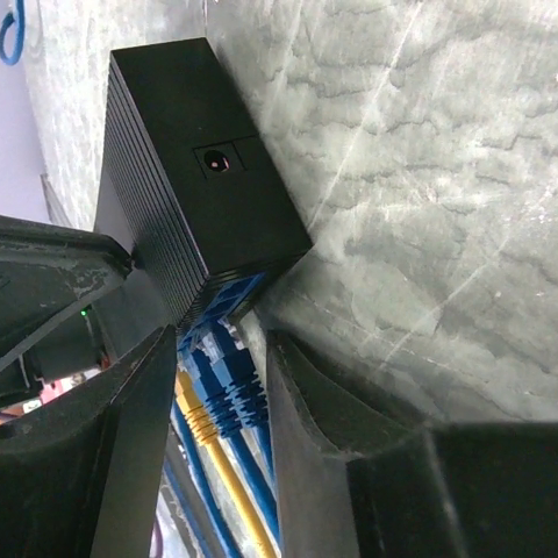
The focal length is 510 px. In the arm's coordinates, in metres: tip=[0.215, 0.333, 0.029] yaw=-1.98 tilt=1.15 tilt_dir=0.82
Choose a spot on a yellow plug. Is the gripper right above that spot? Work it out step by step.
Yellow plug: at (251, 516)
Going straight down, the gripper lands at: (269, 325)
Offset right in the picture ≈ 0.008 m (as if seen from straight overhead; perspective puts the point's pixel left of the landing spot)
Offset up in the picture ≈ -0.083 m
Picture right, in the arm's axes = (cos(yaw), sin(yaw)) = (cos(-1.98), sin(-1.98)) = (-0.398, -0.917)
Picture up, in the arm's axes = (-sin(yaw), cos(yaw)) = (0.917, -0.398)
Move = offset right · picture right + offset up · picture up = 0.008 · (-0.398, -0.917) + (-0.083) · (0.917, -0.398) = (-0.079, 0.026) m
Target = tip + move = (0.215, 0.333) + (-0.079, 0.026) = (0.136, 0.359) m
Distance to move = √((-0.079)² + 0.026²) = 0.083 m
Lined up (within 0.02 m)? 0.083 ≥ 0.02, so no
